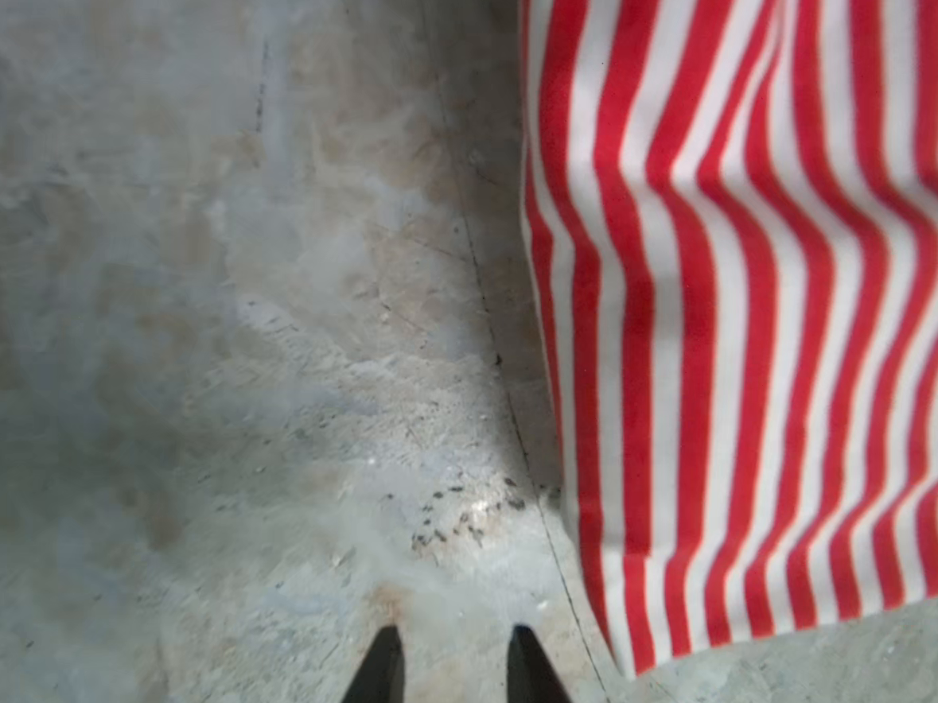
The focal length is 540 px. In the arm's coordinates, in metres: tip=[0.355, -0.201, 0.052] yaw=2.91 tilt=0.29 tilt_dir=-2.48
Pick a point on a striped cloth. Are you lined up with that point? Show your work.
Striped cloth: pixel (876, 79)
Where the gripper would land: (418, 509)
Gap right in the image ≈ 0.085 m
Gap up in the image ≈ 0.093 m
Image right, in the arm's axes = (cos(yaw), sin(yaw)) = (cos(2.91), sin(2.91)) = (-0.973, 0.230)
Image up, in the arm's axes = (-sin(yaw), cos(yaw)) = (-0.230, -0.973)
Move = gap right * image right + gap up * image up = 0.085 * (-0.973, 0.230) + 0.093 * (-0.230, -0.973) = (-0.104, -0.071) m
New position = tip + move = (0.355, -0.201) + (-0.104, -0.071) = (0.251, -0.272) m
Distance to move = sqrt((-0.104)^2 + (-0.071)^2) = 0.126 m
Lined up (within 0.02 m)? 0.126 >= 0.02, so no
